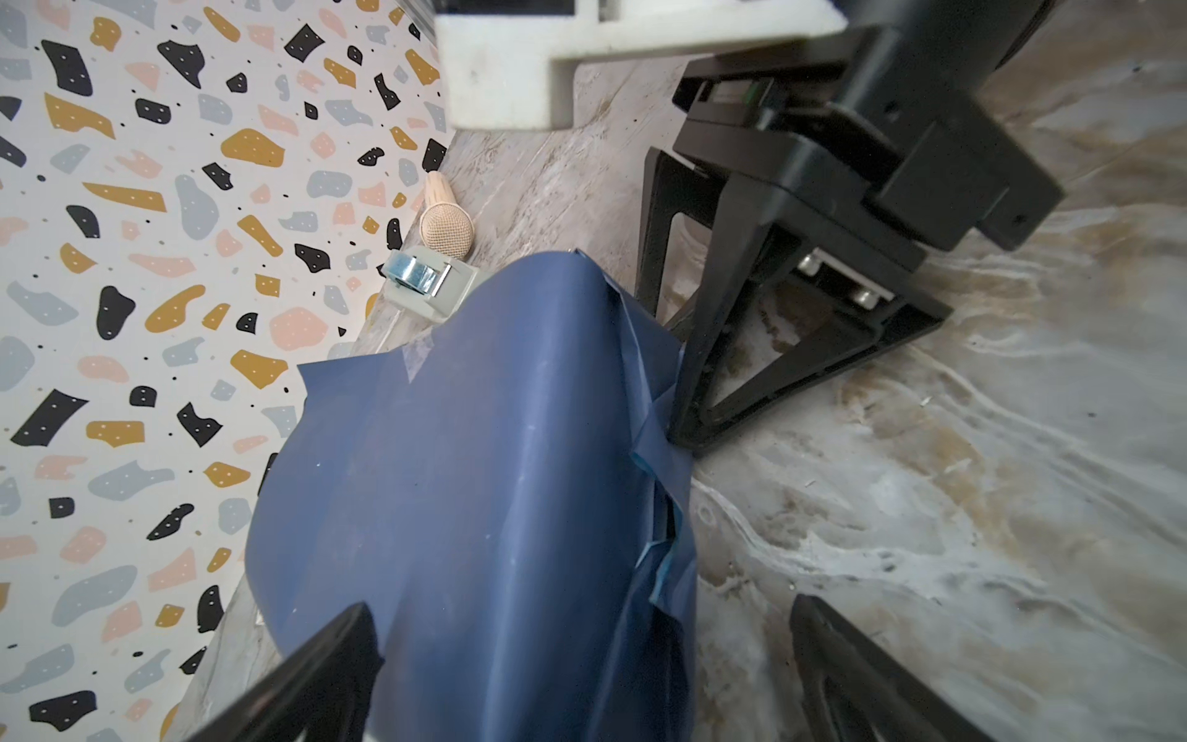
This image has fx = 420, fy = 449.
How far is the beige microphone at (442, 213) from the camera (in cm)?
36.9
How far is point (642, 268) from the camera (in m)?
0.17
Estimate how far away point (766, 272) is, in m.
0.10
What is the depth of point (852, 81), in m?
0.08
